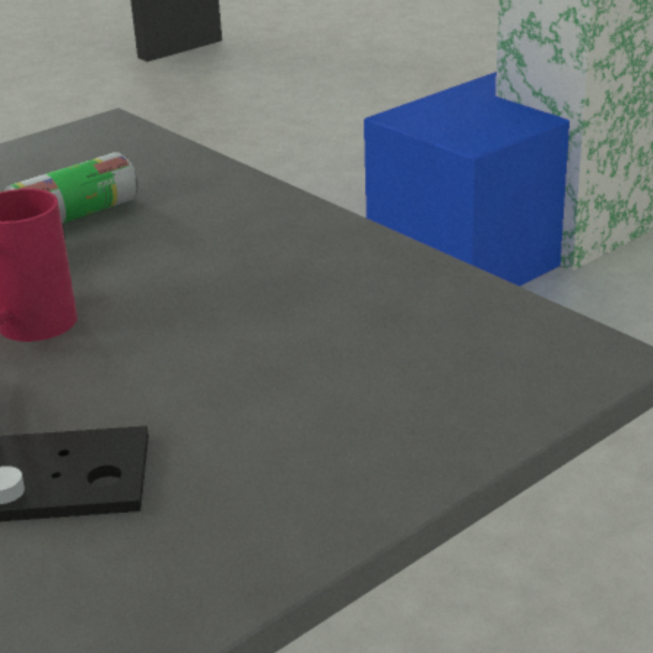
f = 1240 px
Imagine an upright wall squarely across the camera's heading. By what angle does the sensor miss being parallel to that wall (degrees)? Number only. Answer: 30
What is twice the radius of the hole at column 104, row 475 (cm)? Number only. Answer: 2.5
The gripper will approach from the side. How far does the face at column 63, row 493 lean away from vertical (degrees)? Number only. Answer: 90
